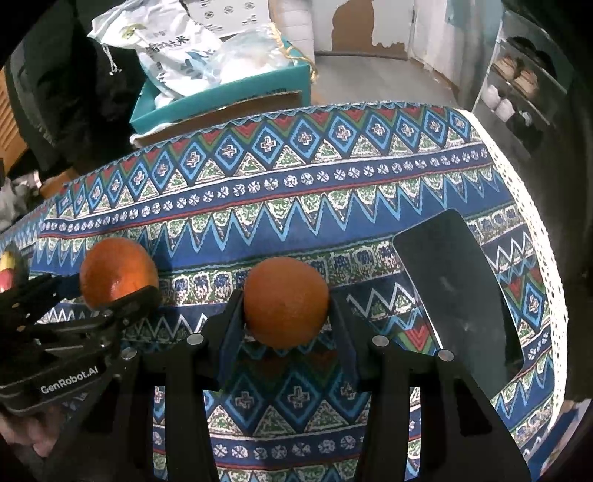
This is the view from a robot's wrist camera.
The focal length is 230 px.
Which of point (136,217) and point (272,274) is at the greater distance from the camera? Point (136,217).
Pick the farther one: the large orange @ (118,274) or point (444,231). Point (444,231).
How far back from the lens is the dark flat rectangular slab @ (455,293), in mm? About 128 mm.
Point (360,274) and point (424,100): which one is nearer to the camera? Point (360,274).
Which of point (280,310) and point (211,296) is at the greater distance from the camera? Point (211,296).
Length of the straight line joining the dark flat rectangular slab @ (455,293) and the large orange @ (118,274), in mm? About 230 mm.
